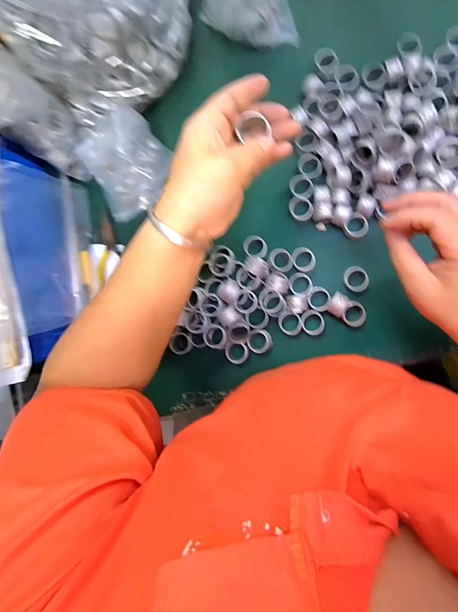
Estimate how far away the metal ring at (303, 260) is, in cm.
37.2
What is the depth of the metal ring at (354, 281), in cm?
35.9
